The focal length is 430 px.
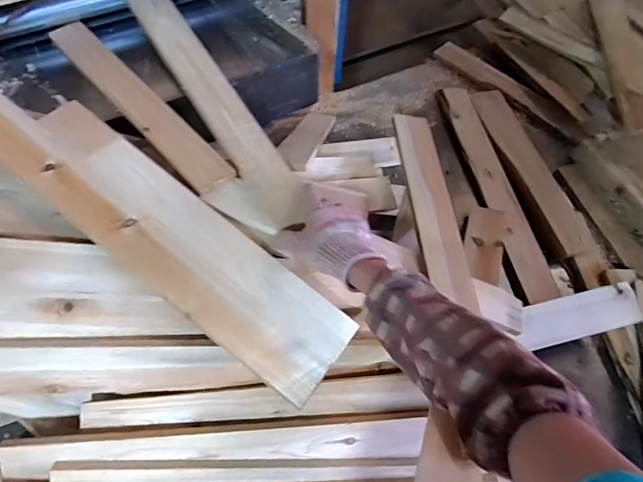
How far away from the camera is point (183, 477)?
1.725ft

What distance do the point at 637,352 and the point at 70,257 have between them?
0.883m

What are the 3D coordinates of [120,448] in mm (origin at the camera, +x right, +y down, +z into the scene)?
(-243, 250, 524)

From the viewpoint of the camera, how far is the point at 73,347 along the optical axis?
52.2cm

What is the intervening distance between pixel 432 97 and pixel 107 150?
80.3 cm

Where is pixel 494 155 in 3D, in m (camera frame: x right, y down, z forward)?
(0.391, -0.193, 0.984)

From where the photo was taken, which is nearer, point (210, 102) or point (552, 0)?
point (210, 102)

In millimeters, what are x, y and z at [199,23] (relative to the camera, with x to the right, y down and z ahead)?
(-217, -385, 770)

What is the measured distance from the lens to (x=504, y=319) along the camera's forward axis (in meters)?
0.635

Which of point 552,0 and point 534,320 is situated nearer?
point 534,320

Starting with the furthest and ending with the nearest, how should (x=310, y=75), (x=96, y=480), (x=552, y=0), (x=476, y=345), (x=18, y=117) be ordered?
1. (x=552, y=0)
2. (x=310, y=75)
3. (x=18, y=117)
4. (x=96, y=480)
5. (x=476, y=345)

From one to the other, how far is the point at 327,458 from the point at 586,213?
29.28 inches

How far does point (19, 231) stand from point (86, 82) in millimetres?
304

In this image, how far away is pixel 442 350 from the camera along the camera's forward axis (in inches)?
16.25

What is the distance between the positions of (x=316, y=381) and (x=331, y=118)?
65.9 centimetres

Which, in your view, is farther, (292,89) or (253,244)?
(292,89)

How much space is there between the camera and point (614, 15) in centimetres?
108.8

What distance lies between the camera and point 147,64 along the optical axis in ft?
2.452

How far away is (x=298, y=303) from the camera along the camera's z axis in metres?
0.560

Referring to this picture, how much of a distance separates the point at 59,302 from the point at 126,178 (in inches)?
6.94

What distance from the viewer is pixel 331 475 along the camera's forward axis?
22.31 inches

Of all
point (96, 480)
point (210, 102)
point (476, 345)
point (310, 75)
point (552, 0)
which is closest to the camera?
point (476, 345)

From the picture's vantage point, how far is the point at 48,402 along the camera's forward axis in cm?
54.4
